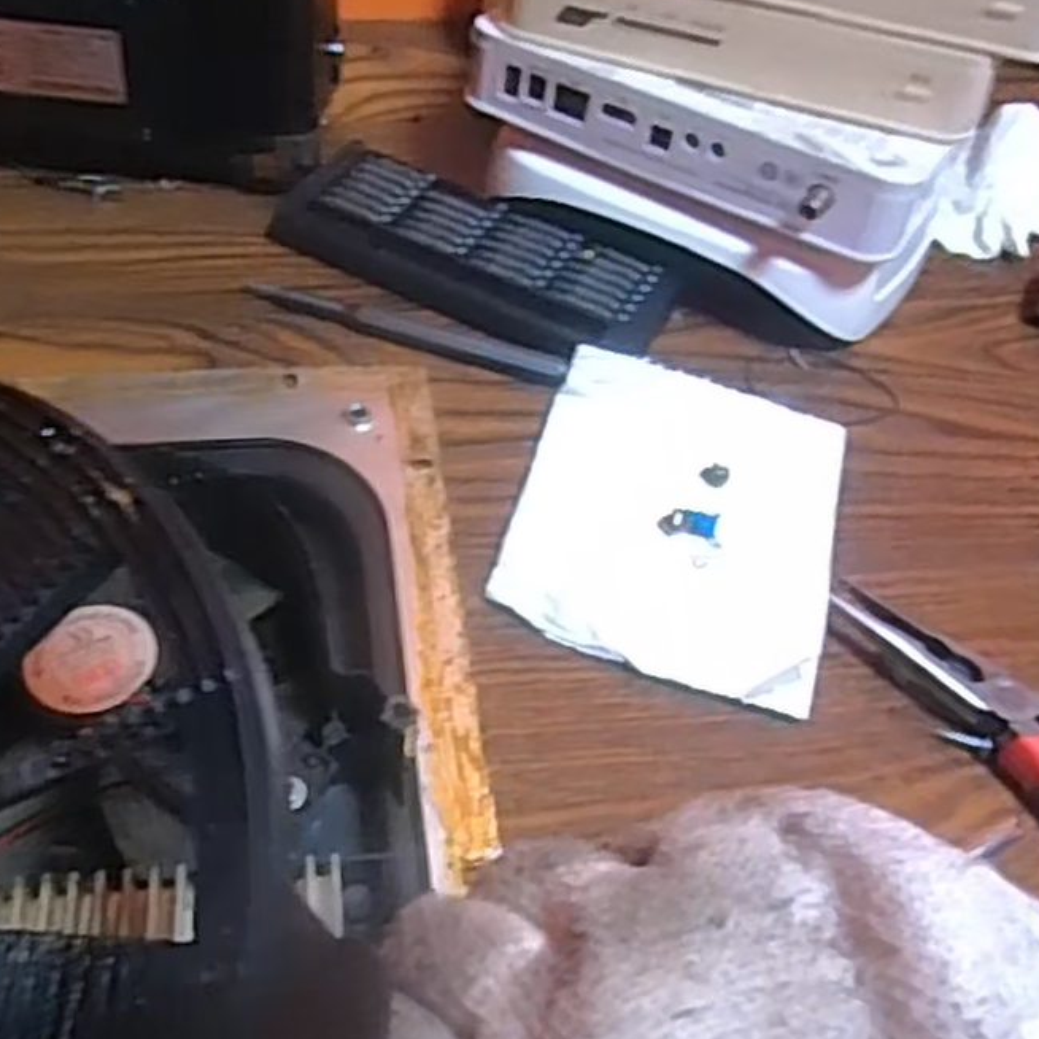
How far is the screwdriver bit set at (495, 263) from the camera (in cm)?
46.7
